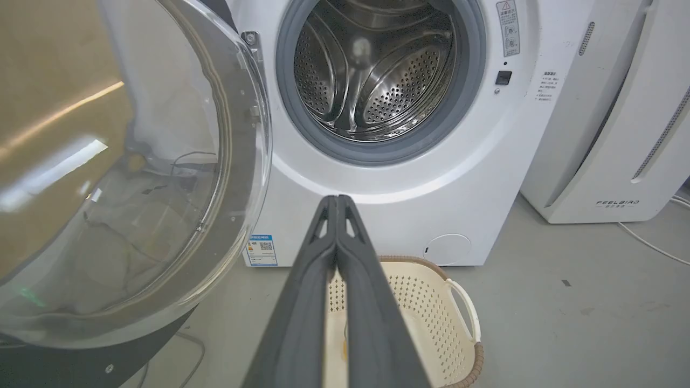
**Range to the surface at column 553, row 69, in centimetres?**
39.8 centimetres

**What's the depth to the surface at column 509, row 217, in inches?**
33.6 inches

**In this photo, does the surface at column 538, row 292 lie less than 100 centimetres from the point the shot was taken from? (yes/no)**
Yes

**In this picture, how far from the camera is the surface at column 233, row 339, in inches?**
21.3 inches

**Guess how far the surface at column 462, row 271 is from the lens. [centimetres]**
68.3 centimetres

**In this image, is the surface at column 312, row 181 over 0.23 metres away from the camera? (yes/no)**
Yes

